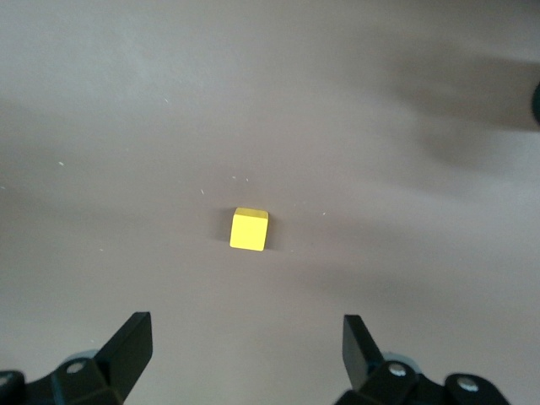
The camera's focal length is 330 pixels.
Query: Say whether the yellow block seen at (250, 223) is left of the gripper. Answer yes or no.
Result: Yes
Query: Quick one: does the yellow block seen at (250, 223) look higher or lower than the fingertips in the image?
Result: Higher
